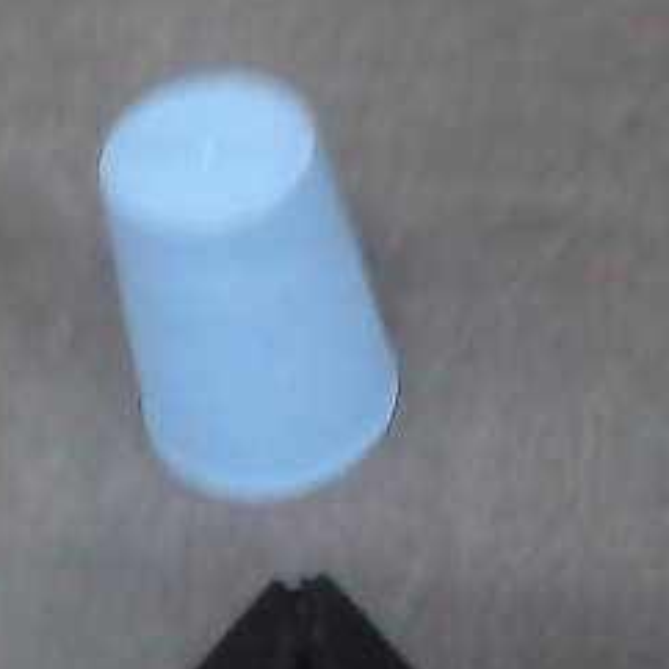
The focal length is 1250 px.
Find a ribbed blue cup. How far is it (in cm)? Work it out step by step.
Pixel: (264, 360)
Endpoints: (167, 83), (302, 489)
Size in the image = √((302 − 167)² + (489 − 83)²) = 428 px
Real size ≈ 12.8 cm
Distance = focal length × real size / size in the image = 1250 × 12.8 / 428 = 37.4 cm
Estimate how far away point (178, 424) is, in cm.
37.6
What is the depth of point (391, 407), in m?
0.397
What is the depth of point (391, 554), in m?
0.366
